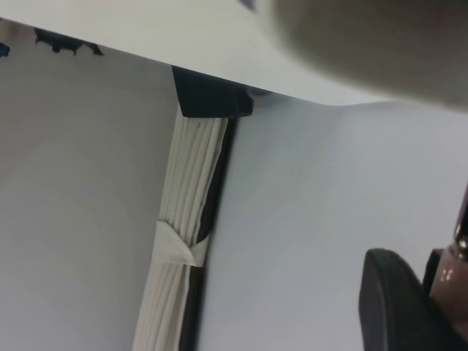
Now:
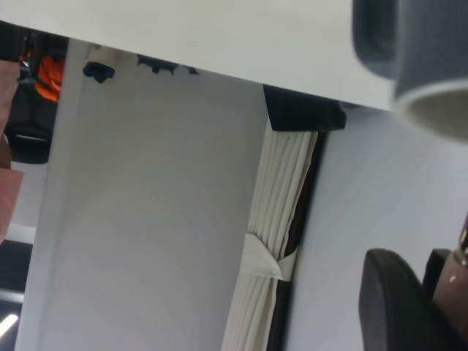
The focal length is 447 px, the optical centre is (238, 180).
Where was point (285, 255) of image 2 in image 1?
[197, 241]
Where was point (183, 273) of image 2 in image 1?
[91, 266]
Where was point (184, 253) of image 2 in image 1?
[92, 244]
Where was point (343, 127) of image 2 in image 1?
[251, 113]
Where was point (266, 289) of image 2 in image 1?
[179, 276]
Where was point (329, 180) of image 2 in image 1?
[239, 166]
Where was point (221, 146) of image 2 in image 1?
[130, 132]
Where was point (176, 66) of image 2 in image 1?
[79, 45]
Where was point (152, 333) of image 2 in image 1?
[58, 330]
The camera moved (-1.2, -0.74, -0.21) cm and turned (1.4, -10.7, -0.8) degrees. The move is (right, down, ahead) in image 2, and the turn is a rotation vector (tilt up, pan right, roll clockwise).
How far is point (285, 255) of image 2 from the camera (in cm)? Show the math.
Match in image 1: (197, 241)
Lens distortion: small
Without the rotation = (197, 241) rotated by (-1.4, 10.7, 0.8) degrees = (280, 252)
Parallax in x = 280 - 285 = -5 px, too small to triangulate
Depth by eye ≈ 116.7 cm
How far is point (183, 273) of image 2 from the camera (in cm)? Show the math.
Match in image 1: (91, 266)
Lens distortion: small
Without the rotation = (91, 266) rotated by (-1.4, 10.7, 0.8) degrees = (177, 272)
Parallax in x = 177 - 183 = -6 px, too small to triangulate
Depth by eye ≈ 137.4 cm
